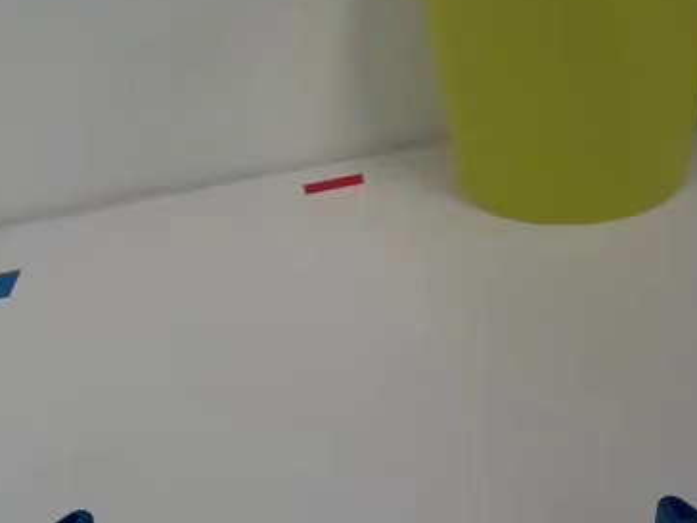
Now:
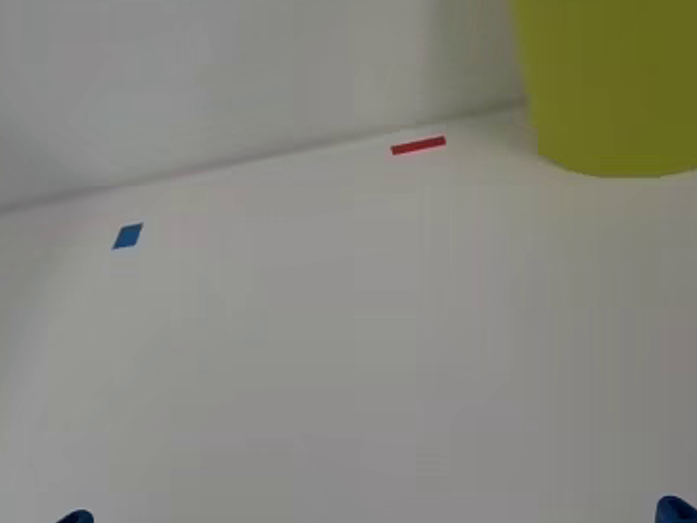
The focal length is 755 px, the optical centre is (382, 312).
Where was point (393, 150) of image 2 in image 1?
[306, 189]
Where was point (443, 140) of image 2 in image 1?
[360, 179]
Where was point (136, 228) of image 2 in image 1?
[13, 276]
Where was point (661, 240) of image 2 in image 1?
[599, 297]
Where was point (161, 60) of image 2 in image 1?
[43, 86]
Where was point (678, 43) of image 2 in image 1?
[613, 81]
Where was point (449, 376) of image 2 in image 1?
[362, 465]
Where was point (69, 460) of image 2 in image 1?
out of view
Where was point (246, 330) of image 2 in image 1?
[127, 404]
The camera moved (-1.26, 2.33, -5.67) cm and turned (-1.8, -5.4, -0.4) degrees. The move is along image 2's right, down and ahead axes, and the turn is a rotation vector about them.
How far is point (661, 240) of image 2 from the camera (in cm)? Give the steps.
Same point in image 1: (599, 297)
Lens distortion: small
With the camera's turn undone = (599, 297) rotated by (1.8, 5.4, 0.4) degrees = (679, 274)
Shift in y = 274 - 240 = 34 px
Pixels from centre = 274 - 312 = -38 px
Depth = (focal length · move down - pixels from centre · move ahead) / shift = (755 · 2.33 - (-38) · (-5.67)) / 34 = (1759.15 - 215.46) / 34 = 1543.69 / 34 = 45.4 cm
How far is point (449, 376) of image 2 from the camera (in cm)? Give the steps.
Same point in image 1: (362, 465)
Lens distortion: small
With the camera's turn undone = (362, 465) rotated by (1.8, 5.4, 0.4) degrees = (432, 441)
Shift in y = 441 - 376 = 65 px
Pixels from centre = 441 - 312 = 129 px
Depth = (focal length · move down - pixels from centre · move ahead) / shift = (755 · 2.33 - 129 · (-5.67)) / 65 = (1759.15 - (-731.43)) / 65 = 2490.58 / 65 = 38.3 cm
